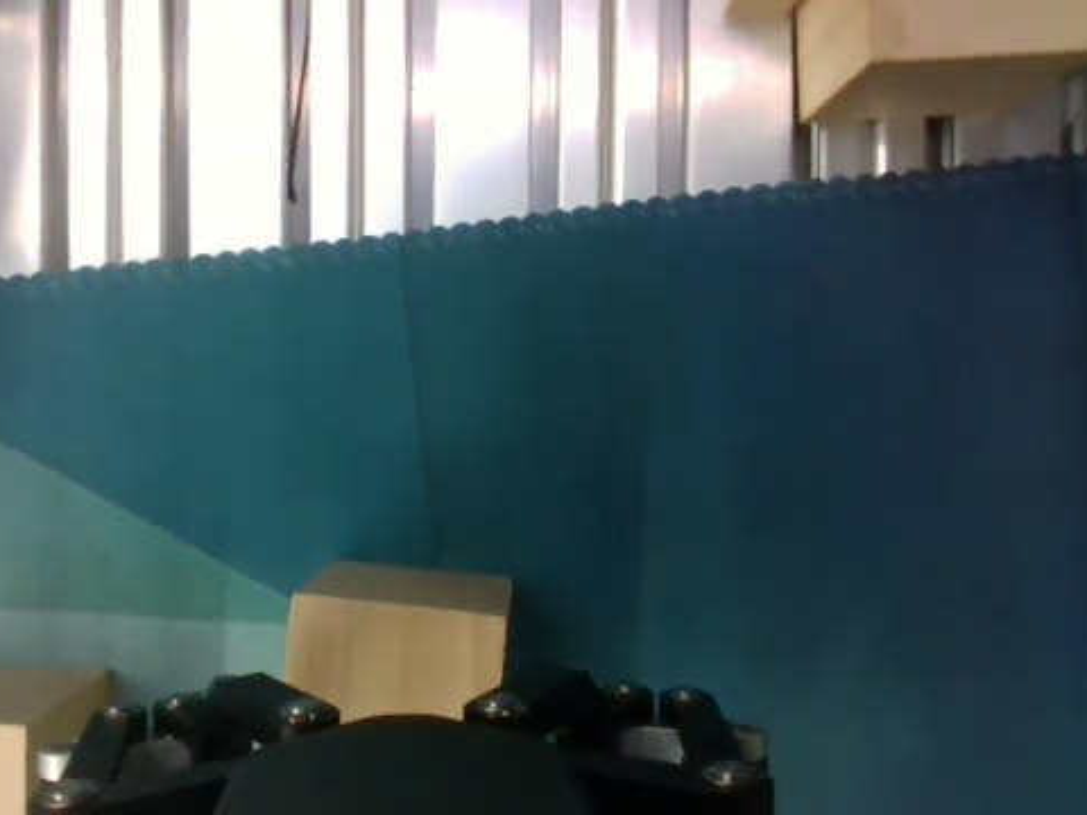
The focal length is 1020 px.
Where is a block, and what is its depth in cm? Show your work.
Location: (399, 630)
Edges: (288, 635), (504, 657)
Size in the image = √((504 - 288)² + (657 - 635)²) = 217 px
Physical size ≈ 5.7 cm
Depth = focal length · physical size / size in the image = 1020 · 5.7 / 217 = 26.8 cm
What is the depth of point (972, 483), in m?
0.314
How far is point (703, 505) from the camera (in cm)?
31.9
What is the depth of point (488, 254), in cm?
32.5
